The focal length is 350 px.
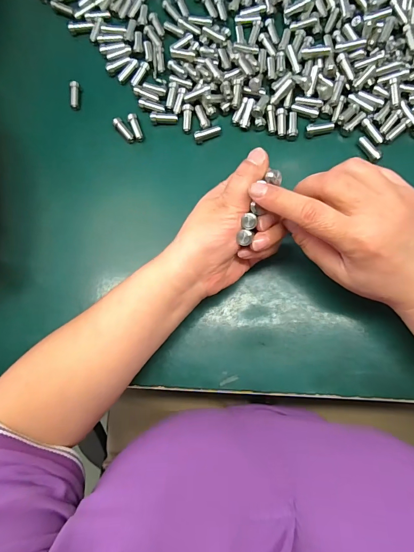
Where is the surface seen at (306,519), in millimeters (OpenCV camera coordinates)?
(59, 145, 207)

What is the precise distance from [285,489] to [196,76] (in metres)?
0.36

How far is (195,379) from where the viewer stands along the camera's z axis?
1.004 feet

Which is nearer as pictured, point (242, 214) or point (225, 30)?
point (242, 214)

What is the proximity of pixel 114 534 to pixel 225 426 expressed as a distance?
107 mm

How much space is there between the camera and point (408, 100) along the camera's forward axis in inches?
12.91

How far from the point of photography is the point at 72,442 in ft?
0.89

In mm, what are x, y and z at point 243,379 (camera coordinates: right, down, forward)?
(31, 91, 303)

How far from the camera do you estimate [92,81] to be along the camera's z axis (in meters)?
0.36

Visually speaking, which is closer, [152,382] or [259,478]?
[259,478]

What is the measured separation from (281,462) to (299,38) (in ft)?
1.26

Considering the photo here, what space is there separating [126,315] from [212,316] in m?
0.09

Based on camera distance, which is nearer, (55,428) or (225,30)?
(55,428)

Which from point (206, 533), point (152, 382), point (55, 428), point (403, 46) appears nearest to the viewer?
point (206, 533)

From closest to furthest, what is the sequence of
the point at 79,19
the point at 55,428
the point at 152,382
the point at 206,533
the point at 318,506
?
the point at 206,533 → the point at 318,506 → the point at 55,428 → the point at 152,382 → the point at 79,19

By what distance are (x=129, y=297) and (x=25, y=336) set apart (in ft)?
0.52

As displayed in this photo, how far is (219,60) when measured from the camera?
35.1 centimetres

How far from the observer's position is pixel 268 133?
13.38 inches

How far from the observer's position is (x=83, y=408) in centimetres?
26.3

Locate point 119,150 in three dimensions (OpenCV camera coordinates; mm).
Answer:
(-88, -126, 349)

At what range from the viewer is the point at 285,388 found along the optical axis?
0.983ft

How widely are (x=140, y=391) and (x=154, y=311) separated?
227mm

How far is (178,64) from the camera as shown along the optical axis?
351 mm
